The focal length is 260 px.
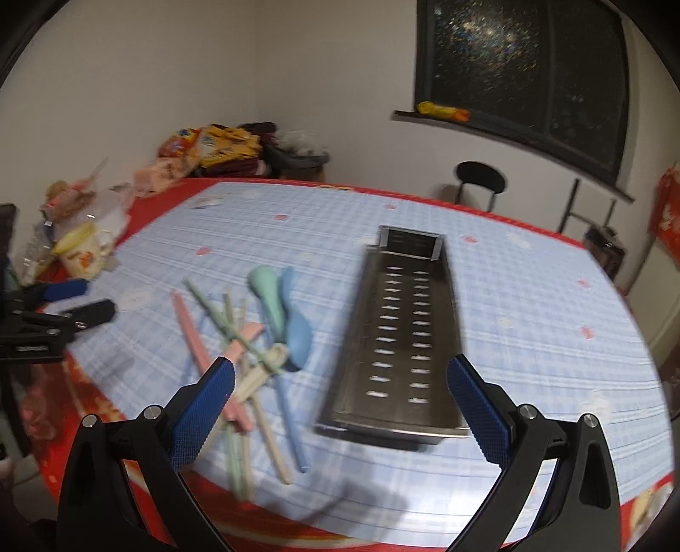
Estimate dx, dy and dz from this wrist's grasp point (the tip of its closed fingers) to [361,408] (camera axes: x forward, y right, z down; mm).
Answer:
(71, 18, 69)

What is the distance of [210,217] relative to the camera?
484mm

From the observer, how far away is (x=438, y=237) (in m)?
0.351

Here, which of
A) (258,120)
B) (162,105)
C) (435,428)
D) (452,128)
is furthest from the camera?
(258,120)

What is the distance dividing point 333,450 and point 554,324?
0.327 metres

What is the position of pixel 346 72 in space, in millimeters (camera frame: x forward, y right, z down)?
(978, 40, -1030)

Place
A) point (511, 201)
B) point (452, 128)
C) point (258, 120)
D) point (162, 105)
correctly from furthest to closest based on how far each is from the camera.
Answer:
point (258, 120) > point (511, 201) > point (452, 128) > point (162, 105)

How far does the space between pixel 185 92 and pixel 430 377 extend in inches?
47.49

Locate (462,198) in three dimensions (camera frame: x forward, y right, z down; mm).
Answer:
(1167, 624, -427)

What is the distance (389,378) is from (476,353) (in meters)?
0.103

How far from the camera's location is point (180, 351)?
0.234 metres

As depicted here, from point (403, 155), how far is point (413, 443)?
1.282m

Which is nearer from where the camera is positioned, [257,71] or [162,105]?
[162,105]

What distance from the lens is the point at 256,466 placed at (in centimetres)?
15.6

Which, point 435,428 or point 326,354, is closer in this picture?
point 435,428

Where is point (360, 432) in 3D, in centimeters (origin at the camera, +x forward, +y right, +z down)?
(17.9, 1.7, 11.6)

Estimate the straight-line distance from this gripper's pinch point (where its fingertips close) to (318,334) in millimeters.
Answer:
137

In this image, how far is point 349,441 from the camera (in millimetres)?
177

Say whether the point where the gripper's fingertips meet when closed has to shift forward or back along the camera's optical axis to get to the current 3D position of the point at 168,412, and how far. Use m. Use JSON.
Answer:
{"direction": "back", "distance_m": 0.066}

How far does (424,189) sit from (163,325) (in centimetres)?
129.7

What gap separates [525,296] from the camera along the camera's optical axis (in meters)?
0.315

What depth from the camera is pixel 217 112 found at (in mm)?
928

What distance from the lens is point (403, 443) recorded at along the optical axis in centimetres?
17.4

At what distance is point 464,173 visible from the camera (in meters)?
0.985

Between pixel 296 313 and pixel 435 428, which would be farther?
pixel 296 313

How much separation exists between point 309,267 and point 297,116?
3.930 feet

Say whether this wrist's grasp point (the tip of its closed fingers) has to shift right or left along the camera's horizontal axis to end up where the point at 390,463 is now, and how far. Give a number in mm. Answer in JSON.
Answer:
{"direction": "right", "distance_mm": 39}
